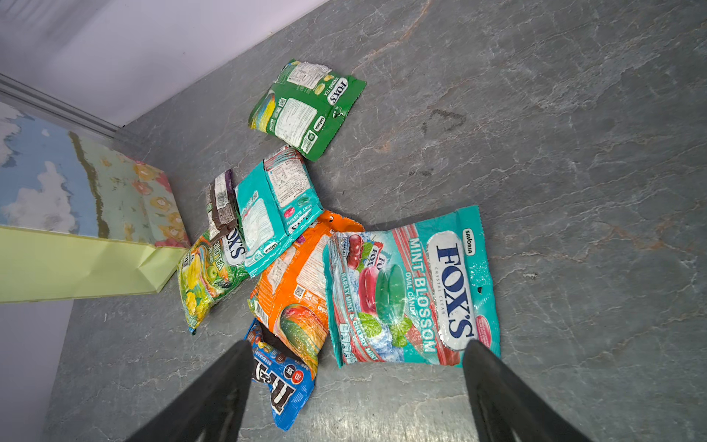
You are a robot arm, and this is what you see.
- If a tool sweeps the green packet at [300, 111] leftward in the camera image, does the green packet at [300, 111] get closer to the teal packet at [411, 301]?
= no
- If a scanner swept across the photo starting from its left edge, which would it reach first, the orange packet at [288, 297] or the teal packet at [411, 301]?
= the orange packet
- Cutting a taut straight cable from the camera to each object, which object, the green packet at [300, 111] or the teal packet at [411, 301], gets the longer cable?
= the green packet
